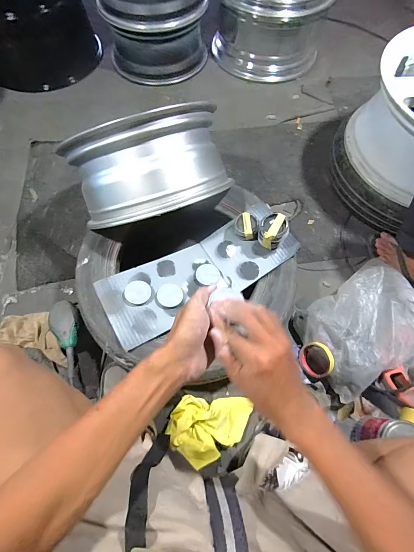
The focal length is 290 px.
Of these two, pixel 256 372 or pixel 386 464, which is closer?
pixel 256 372

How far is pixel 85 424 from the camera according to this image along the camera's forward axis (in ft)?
1.002

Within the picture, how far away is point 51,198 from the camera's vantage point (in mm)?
971

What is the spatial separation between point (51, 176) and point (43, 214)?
0.165 m

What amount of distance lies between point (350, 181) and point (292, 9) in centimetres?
76.3

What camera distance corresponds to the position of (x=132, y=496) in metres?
0.350

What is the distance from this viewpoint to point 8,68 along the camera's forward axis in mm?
1180

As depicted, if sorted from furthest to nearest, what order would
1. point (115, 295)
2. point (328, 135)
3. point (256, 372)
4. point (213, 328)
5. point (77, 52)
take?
point (77, 52)
point (328, 135)
point (115, 295)
point (213, 328)
point (256, 372)

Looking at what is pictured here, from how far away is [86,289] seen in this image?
2.199 ft

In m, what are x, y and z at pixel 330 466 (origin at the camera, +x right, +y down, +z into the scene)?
(0.131, 0.201, 0.305)

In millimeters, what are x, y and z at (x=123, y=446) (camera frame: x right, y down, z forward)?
(-91, 187, 317)

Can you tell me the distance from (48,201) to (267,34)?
1089mm

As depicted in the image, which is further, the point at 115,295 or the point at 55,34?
the point at 55,34

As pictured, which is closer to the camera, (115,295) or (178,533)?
(178,533)

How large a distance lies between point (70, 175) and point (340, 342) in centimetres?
99.7

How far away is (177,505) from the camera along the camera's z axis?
1.152 feet

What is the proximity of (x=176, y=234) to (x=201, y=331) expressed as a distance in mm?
650

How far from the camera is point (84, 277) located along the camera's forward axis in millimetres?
677

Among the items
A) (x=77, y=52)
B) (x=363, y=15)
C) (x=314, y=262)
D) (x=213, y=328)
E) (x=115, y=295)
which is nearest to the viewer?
(x=213, y=328)

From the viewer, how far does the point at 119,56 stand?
1.244 meters

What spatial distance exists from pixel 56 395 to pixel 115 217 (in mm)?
397

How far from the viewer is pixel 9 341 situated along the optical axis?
77.4 cm

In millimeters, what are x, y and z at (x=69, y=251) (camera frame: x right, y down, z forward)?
(-425, -75, 895)
